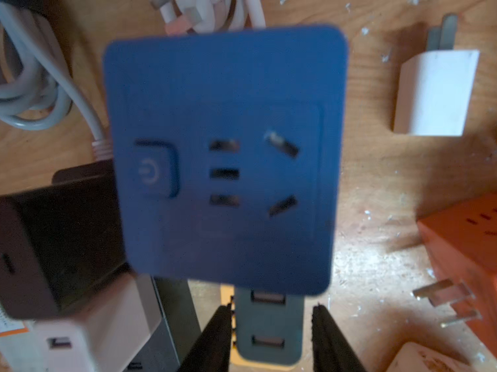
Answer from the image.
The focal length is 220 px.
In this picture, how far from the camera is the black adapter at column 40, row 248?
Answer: Estimated at 8.1 cm.
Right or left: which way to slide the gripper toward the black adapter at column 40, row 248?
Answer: Pretty sure it's left.
